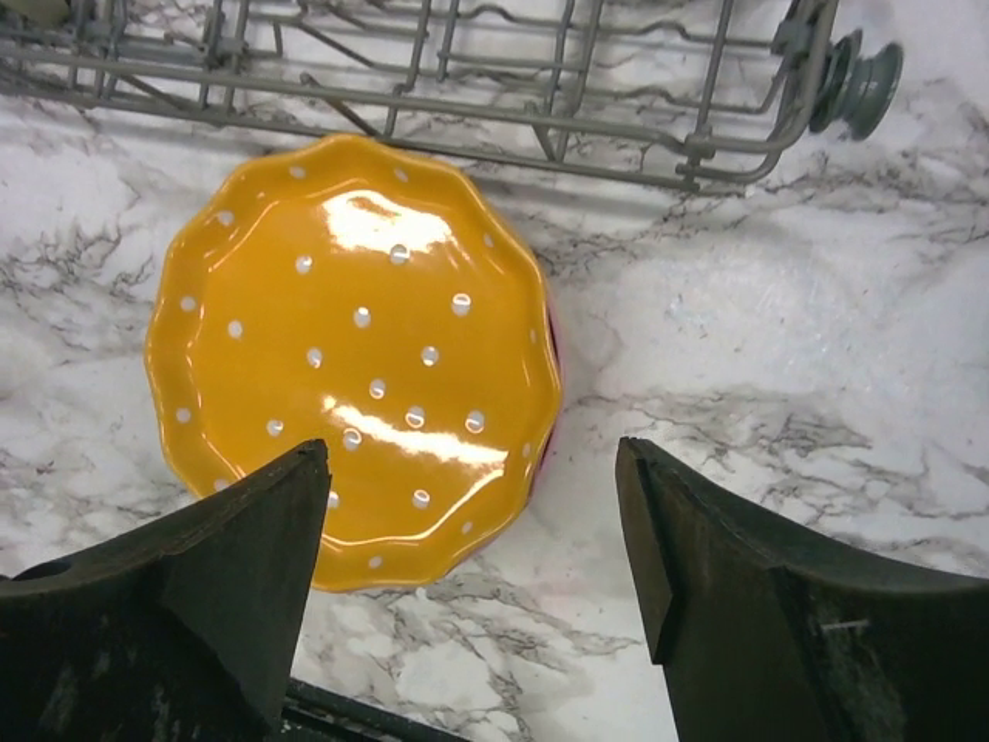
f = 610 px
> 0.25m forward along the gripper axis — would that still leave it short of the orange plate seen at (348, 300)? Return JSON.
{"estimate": false}
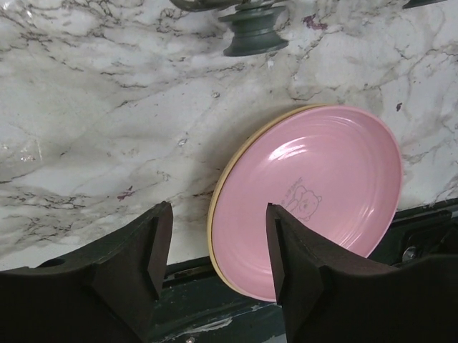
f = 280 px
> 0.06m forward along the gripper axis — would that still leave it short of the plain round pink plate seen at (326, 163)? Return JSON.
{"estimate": true}
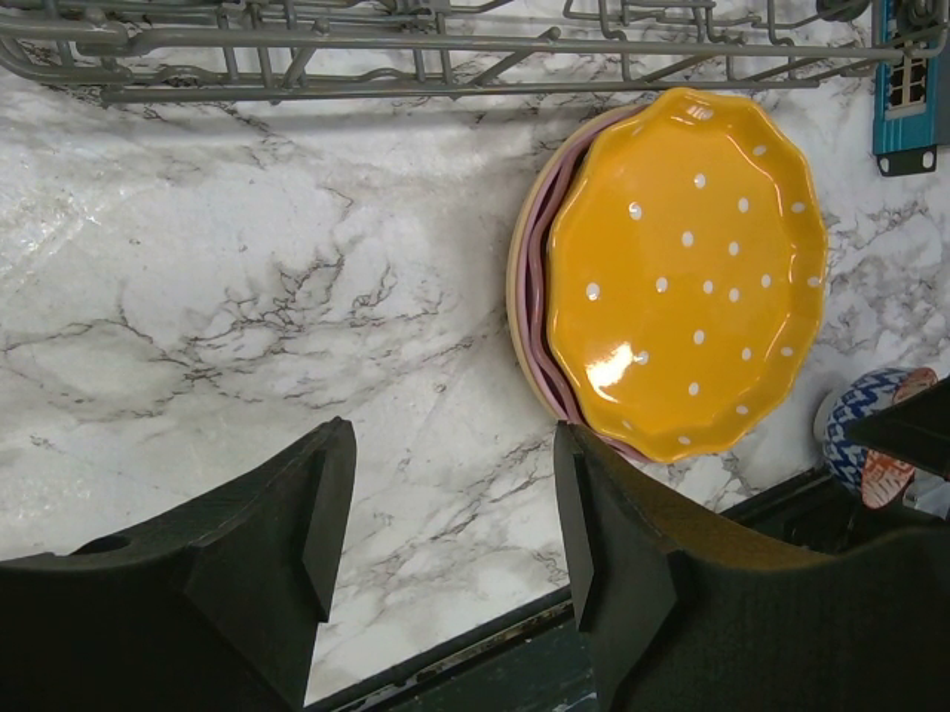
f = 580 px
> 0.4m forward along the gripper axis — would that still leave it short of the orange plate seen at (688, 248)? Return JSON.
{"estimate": false}
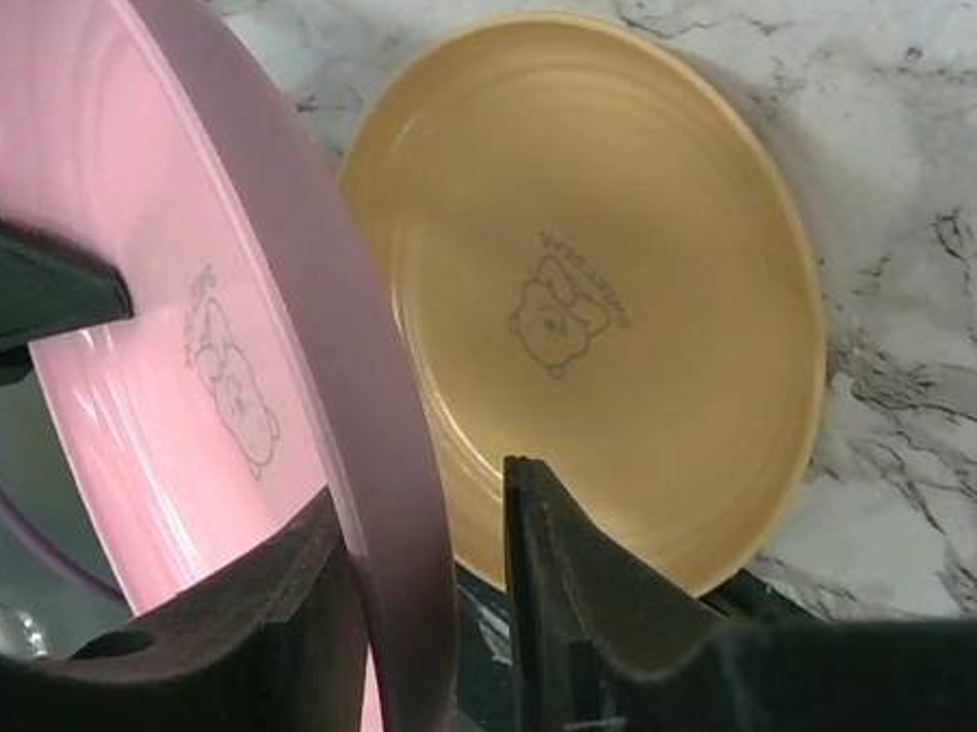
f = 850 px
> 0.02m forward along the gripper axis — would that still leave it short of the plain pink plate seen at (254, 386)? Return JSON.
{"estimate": true}
